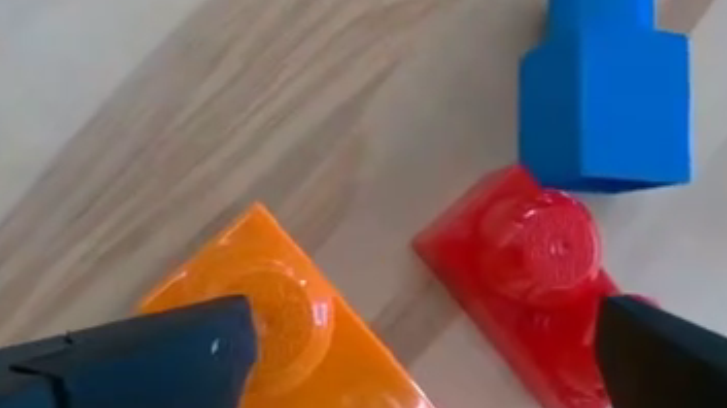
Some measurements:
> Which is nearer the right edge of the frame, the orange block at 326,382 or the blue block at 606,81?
the blue block
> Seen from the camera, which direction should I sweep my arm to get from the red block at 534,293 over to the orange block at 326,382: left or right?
left
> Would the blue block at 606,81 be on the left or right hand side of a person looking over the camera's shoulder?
right
